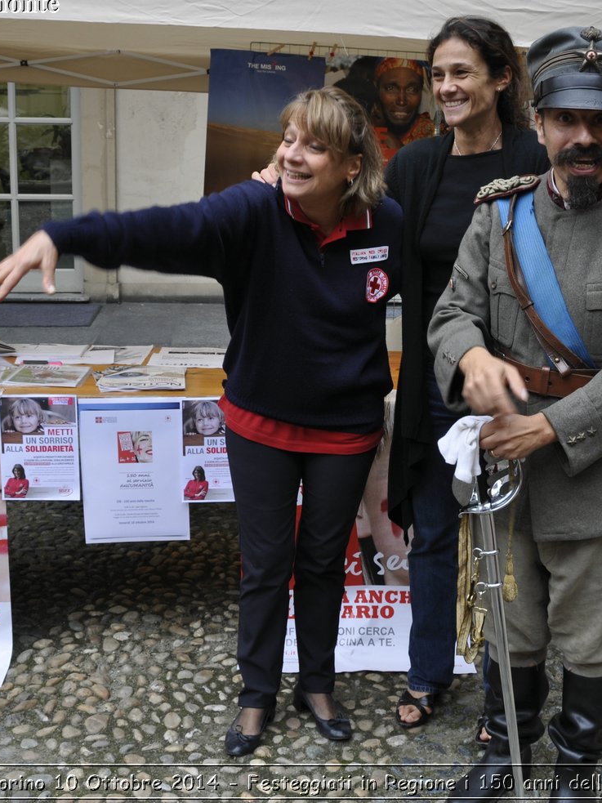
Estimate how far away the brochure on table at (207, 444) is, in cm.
336.7
